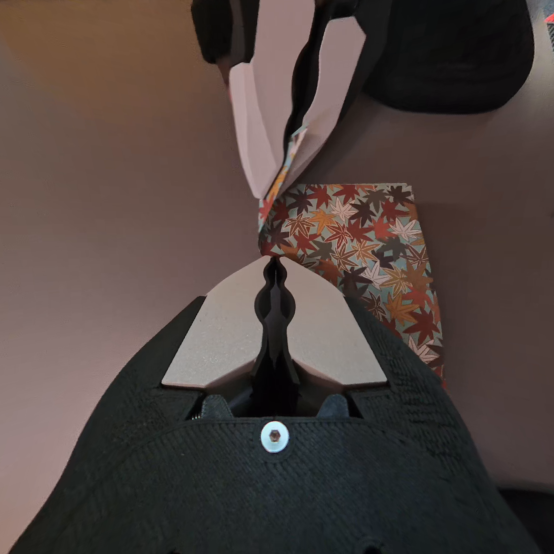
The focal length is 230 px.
Q1. Say the depth of the grey-brown table at (105,209).
A. 157 millimeters
B. 108 millimeters
A1. A.

Q2. depth from camera for the leaf-patterned square paper at (353,254)
A. 148 millimeters
B. 76 millimeters
A2. A.

Q3. Which one is closer to the lens, point (11,4) or point (231,76), in this image?
A. point (231,76)
B. point (11,4)
A3. A.

Q4. Does the gap between the lens and point (453,281) exceed 300 millimeters?
A. No
B. Yes
A4. A.

Q5. Could you check if point (304,232) is closer to the camera than 290 millimeters?
A. No
B. Yes
A5. B.

